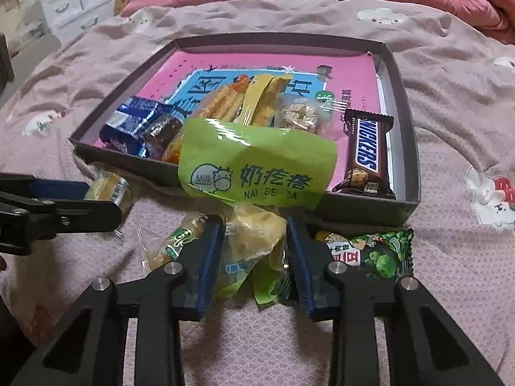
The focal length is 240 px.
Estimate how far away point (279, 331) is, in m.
0.103
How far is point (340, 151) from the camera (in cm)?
17.7
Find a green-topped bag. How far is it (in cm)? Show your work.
Pixel: (229, 161)
Edges: (181, 155), (332, 174)
Size in pixels = sqrt((332 - 181)**2 + (174 - 155)**2) = 152 px
Actual size ~ 7.2 cm
Distance = focal length * actual size / size in pixels = 240 * 7.2 / 152 = 11.4 cm
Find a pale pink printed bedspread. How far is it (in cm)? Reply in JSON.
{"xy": [269, 354], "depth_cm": 9.3}
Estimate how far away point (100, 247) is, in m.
0.148
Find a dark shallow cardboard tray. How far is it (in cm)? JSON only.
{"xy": [337, 207], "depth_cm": 12.9}
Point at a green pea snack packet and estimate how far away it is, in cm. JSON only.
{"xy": [383, 254], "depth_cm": 10.4}
